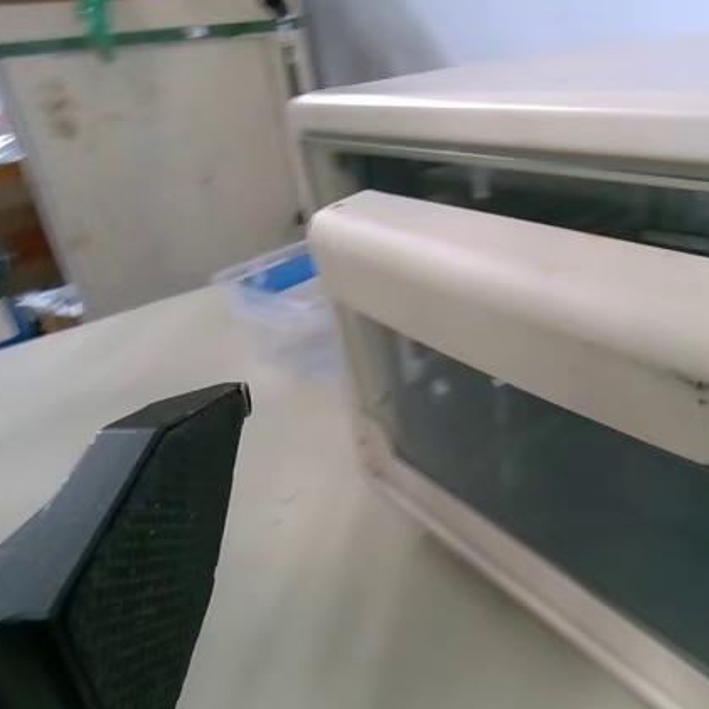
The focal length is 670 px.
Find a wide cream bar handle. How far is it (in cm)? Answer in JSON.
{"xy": [630, 334], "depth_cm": 10.1}
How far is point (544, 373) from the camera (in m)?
0.124
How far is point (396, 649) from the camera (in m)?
0.273
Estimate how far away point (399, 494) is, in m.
0.300
